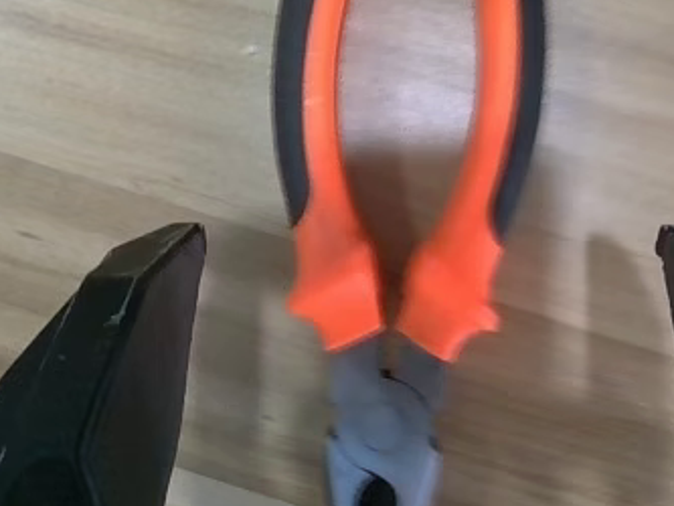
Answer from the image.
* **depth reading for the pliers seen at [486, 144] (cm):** 16
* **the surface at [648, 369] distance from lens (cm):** 17
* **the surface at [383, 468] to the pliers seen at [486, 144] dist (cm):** 7
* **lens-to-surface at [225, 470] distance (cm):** 18
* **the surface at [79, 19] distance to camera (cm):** 18
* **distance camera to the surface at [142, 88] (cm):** 18
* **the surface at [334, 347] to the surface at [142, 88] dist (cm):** 7
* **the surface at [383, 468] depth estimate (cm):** 16
